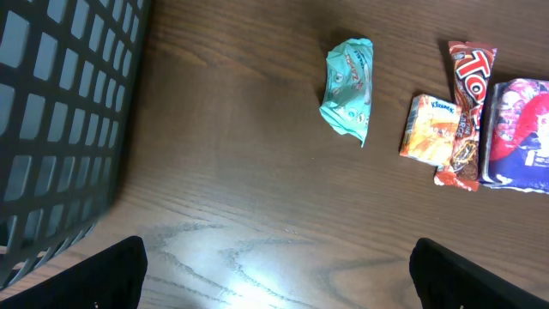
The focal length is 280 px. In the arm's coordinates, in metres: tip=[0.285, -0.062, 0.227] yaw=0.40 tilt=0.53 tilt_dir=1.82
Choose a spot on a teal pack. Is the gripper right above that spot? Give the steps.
Teal pack: pixel (346, 107)
Where the gripper would land: (258, 195)
Offset right in the picture ~ 0.091 m
Offset up in the picture ~ 0.098 m
Picture right, in the arm's axes = (cos(yaw), sin(yaw)) = (cos(0.40), sin(0.40)) = (0.921, 0.389)
Picture up, in the arm's axes = (-sin(yaw), cos(yaw)) = (-0.389, 0.921)
Move = offset right * picture right + offset up * picture up = 0.091 * (0.921, 0.389) + 0.098 * (-0.389, 0.921) = (0.046, 0.126) m
Goal = tip + move = (0.285, -0.062) + (0.046, 0.126) = (0.331, 0.064) m
Length of the move = sqrt(0.046**2 + 0.126**2) = 0.134 m
Lined up (within 0.02 m)? 0.134 >= 0.02, so no
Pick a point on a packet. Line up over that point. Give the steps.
Packet: pixel (473, 55)
Where the gripper would land: (258, 195)
Offset right in the picture ~ 0.239 m
Offset up in the picture ~ 0.162 m
Picture right, in the arm's axes = (cos(yaw), sin(yaw)) = (cos(0.40), sin(0.40)) = (0.921, 0.389)
Picture up, in the arm's axes = (-sin(yaw), cos(yaw)) = (-0.389, 0.921)
Move = offset right * picture right + offset up * picture up = 0.239 * (0.921, 0.389) + 0.162 * (-0.389, 0.921) = (0.157, 0.242) m
Goal = tip + move = (0.285, -0.062) + (0.157, 0.242) = (0.442, 0.180) m
Length of the move = sqrt(0.157**2 + 0.242**2) = 0.288 m
Lined up already (within 0.02 m)? 0.288 >= 0.02, so no
